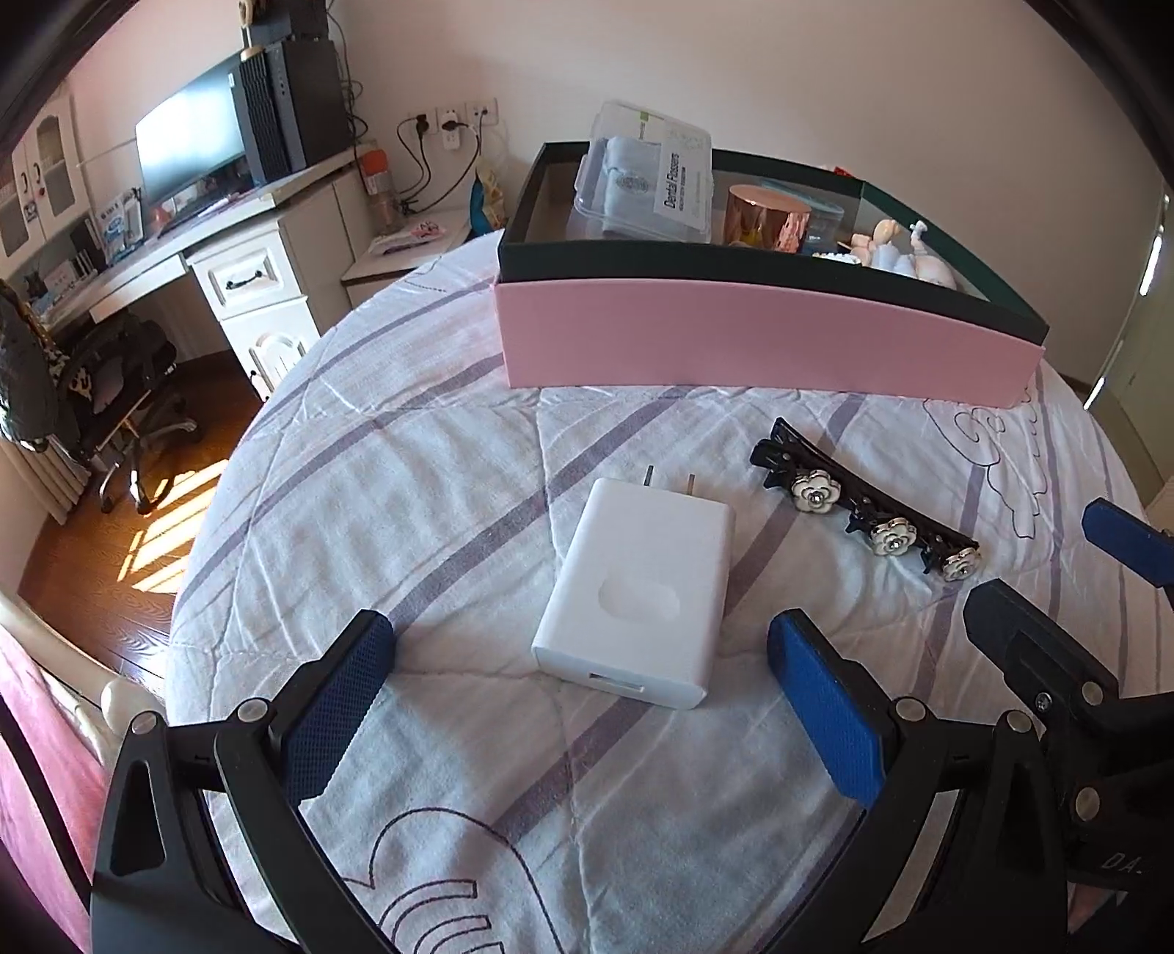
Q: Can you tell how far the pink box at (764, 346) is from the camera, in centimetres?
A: 15.5cm
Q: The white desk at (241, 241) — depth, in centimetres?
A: 64.0cm
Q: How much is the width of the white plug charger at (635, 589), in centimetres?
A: 3.8cm
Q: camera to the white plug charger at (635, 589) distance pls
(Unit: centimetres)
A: 9.6cm
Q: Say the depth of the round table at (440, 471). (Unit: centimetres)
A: 14.2cm
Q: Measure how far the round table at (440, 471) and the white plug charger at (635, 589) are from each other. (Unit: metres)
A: 0.078m
